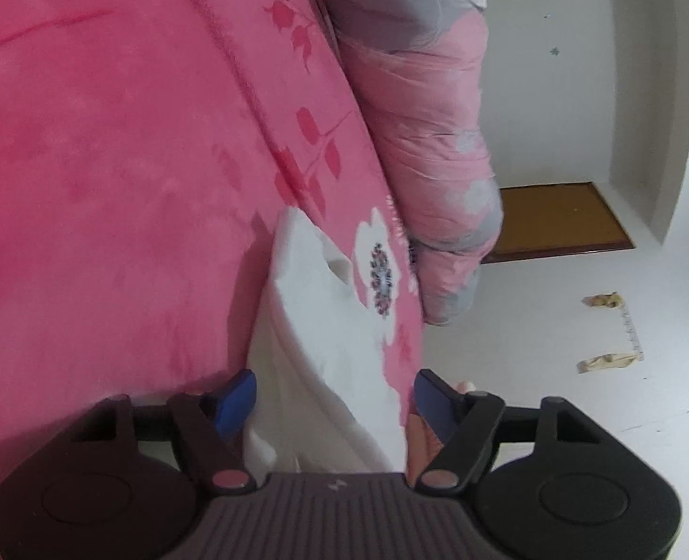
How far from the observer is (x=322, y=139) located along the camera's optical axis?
0.351 meters

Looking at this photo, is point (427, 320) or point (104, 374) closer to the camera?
point (104, 374)

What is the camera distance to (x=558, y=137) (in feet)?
7.269

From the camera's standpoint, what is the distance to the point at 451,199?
2.263ft

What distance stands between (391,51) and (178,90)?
0.406m

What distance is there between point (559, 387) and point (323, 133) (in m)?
1.714

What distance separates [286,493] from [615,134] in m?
3.199

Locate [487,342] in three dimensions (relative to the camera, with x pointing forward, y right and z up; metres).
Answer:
(1.796, 0.780, -0.334)

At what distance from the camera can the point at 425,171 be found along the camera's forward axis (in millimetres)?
618

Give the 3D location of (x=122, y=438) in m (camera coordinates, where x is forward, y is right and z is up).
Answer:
(0.064, -0.051, -0.036)

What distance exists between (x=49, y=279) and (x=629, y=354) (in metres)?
2.150

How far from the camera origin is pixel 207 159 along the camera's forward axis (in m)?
0.151

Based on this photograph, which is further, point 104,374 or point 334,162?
point 334,162

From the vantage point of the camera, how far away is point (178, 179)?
0.422 ft

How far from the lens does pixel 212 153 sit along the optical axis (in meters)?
0.155

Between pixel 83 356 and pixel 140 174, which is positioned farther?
pixel 140 174

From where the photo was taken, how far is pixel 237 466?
62 mm
